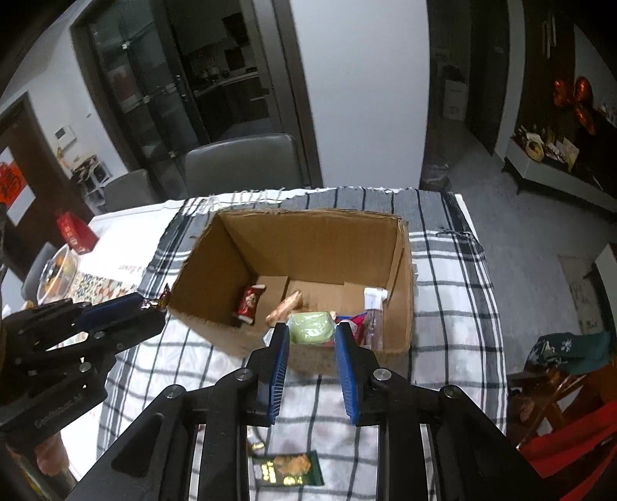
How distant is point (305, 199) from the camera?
50.7 centimetres

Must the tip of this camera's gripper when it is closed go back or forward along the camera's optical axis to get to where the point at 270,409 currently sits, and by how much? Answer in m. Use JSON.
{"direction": "back", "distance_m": 0.059}

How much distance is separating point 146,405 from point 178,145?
5.543 ft

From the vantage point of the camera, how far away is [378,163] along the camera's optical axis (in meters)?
1.224

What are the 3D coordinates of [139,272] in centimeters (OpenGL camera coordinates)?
(-42.2, -1.7, -46.9)

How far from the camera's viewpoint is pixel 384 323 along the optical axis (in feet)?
0.985

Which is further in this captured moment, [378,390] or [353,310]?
[353,310]

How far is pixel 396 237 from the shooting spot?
25.6cm

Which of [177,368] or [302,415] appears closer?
[302,415]

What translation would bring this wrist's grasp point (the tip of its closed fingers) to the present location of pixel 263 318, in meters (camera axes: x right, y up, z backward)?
(-0.073, -0.042, -0.211)

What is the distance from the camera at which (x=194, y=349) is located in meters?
0.337

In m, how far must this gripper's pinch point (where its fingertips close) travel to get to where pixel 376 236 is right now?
0.167

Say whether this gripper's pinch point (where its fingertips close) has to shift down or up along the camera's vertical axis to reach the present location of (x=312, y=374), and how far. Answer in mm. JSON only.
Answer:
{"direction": "down", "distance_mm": 109}

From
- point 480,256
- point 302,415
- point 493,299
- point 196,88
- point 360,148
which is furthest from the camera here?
point 196,88

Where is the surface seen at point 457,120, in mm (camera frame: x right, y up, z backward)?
(1951, 1938, -2301)

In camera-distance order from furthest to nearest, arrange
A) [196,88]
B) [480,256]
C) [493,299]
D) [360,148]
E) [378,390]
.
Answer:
[196,88] > [360,148] > [480,256] > [493,299] > [378,390]

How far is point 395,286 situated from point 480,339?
0.172 m

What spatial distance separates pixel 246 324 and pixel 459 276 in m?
0.351

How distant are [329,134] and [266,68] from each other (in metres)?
0.589

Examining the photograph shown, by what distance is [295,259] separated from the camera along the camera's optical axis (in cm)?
33.4

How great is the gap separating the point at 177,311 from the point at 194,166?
557mm

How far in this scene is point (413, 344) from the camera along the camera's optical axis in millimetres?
295

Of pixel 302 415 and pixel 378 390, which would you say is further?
pixel 302 415

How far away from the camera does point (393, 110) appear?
942 millimetres

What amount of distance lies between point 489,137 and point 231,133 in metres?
3.119

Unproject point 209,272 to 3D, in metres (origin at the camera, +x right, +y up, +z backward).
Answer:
(-0.131, -0.009, -0.283)

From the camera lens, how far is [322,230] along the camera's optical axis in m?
0.274
